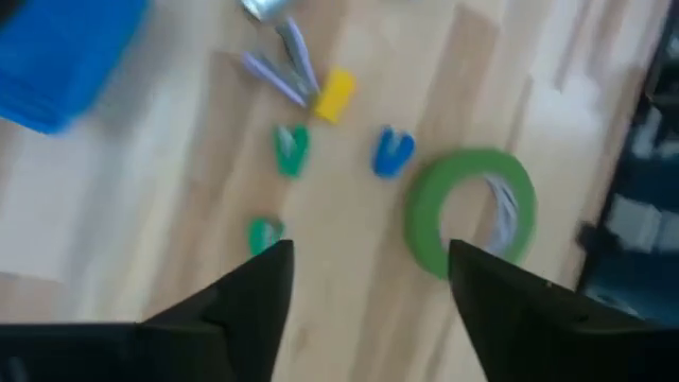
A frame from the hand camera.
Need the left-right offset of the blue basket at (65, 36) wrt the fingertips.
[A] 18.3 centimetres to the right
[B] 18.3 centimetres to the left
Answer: B
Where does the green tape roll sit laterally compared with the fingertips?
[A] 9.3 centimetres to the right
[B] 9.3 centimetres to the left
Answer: A
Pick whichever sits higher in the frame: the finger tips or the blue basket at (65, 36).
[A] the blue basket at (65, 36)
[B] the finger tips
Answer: A
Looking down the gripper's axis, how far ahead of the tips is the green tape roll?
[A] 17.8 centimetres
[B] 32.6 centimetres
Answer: A
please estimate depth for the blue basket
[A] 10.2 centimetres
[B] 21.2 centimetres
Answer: B
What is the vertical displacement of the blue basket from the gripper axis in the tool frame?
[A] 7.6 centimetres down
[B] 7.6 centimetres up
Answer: B
